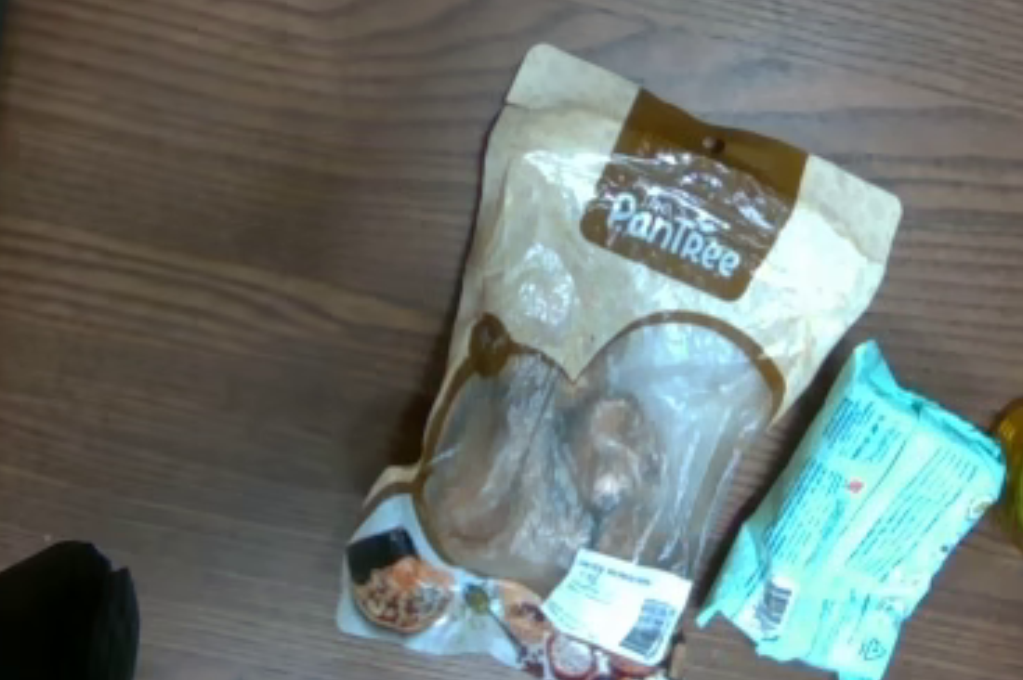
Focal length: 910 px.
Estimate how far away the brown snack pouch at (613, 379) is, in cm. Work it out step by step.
Real span ≈ 21.1 cm
Endpoints: (499, 658), (717, 130)
Apparent span = sqrt((717 - 499)^2 + (658 - 130)^2) = 571 px
Depth = focal length * real span / apparent span = 910 * 21.1 / 571 = 33.6 cm
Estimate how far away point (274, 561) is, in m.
0.35
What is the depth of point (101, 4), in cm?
32.9
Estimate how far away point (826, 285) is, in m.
0.34
